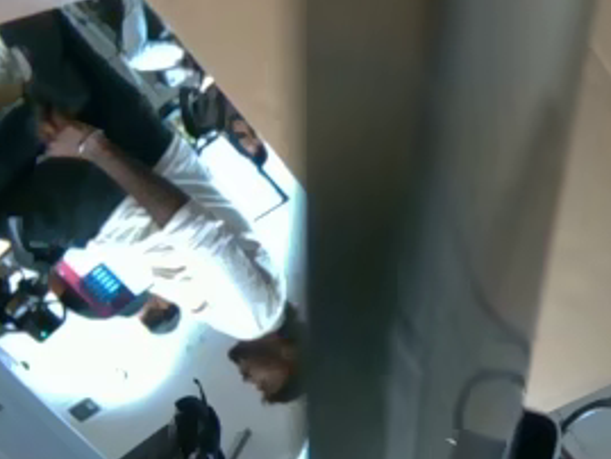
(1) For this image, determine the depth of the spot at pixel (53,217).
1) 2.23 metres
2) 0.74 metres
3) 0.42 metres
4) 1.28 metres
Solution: 1) 2.23 metres
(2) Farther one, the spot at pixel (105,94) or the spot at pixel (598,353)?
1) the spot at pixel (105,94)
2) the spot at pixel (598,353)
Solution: 1) the spot at pixel (105,94)
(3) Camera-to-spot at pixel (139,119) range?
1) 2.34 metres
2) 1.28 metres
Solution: 1) 2.34 metres
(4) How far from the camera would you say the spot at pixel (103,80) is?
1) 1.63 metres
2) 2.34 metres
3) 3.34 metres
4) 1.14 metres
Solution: 2) 2.34 metres
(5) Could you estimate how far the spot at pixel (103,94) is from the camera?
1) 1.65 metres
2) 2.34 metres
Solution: 2) 2.34 metres
